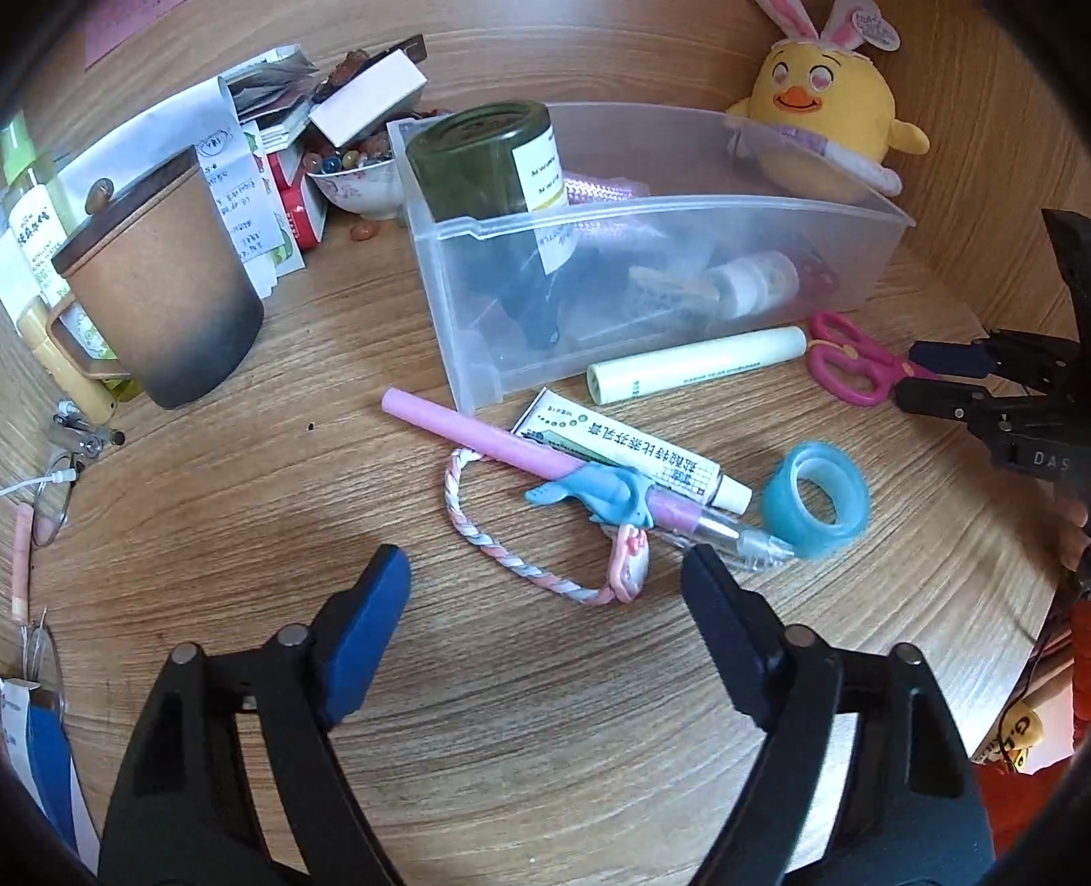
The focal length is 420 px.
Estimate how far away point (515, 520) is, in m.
0.131
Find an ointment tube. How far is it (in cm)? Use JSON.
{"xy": [628, 447], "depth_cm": 13.2}
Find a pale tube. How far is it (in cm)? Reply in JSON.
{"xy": [696, 365], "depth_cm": 15.4}
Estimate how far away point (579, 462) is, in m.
0.130
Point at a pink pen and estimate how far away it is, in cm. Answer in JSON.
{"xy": [478, 437], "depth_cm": 13.8}
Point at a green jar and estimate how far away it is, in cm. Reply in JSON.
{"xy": [488, 161], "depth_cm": 8.8}
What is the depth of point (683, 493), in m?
0.125
